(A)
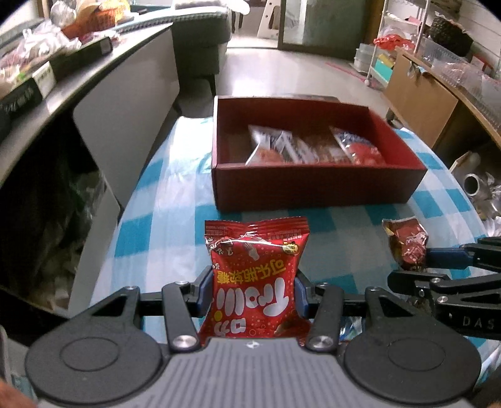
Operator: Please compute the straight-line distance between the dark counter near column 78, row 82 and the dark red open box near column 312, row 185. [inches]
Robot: Around 16.3 in.
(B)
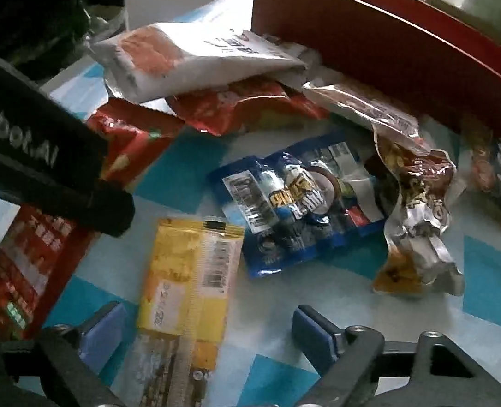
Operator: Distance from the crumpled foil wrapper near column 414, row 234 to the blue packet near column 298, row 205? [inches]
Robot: Around 2.5 in.
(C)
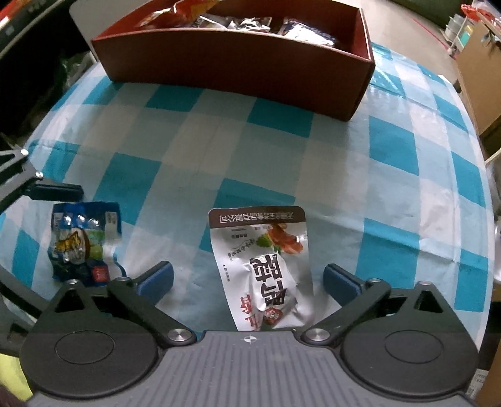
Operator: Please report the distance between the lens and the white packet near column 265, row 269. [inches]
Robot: Around 5.1 in.
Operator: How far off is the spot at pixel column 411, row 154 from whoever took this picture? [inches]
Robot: Around 7.1 in.
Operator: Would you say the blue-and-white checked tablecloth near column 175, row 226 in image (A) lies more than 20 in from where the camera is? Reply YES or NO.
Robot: NO.
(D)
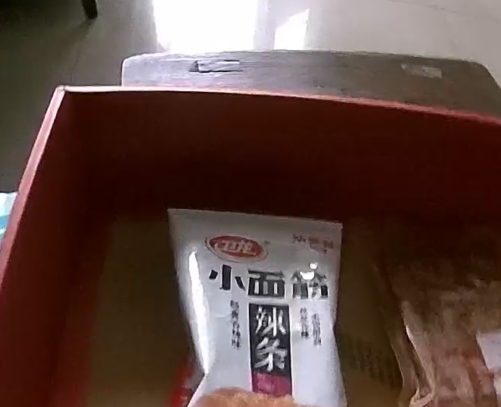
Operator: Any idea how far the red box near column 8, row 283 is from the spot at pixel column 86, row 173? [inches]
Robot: Around 3.7 in.
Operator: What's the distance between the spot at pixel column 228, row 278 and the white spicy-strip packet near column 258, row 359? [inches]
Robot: Around 1.3 in.
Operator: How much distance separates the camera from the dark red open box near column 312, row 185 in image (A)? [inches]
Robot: Around 9.8 in.
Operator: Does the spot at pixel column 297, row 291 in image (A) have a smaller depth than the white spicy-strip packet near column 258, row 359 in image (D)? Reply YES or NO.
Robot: YES.
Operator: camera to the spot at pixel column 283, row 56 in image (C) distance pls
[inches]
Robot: Around 5.9 in.
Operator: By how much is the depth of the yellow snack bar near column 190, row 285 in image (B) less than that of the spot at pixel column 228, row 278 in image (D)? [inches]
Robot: 2.1 in.
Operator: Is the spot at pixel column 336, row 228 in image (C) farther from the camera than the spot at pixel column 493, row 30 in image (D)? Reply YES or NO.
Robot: NO.
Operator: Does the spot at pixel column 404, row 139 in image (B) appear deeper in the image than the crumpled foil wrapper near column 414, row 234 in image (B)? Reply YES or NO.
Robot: YES.
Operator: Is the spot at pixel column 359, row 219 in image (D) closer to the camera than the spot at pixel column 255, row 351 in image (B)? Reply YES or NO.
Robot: NO.
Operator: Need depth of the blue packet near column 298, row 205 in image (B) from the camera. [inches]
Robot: Around 7.0 in.
